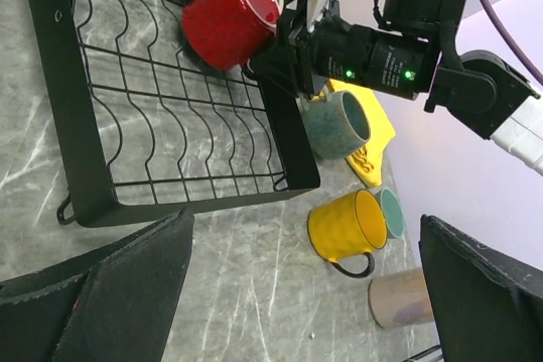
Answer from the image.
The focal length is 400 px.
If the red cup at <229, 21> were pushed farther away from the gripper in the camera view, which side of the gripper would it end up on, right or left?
left
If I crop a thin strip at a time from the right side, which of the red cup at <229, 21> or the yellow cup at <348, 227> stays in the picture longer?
the red cup
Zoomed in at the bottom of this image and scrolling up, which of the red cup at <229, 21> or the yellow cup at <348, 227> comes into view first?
the yellow cup
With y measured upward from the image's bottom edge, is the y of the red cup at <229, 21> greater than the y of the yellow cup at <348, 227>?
yes
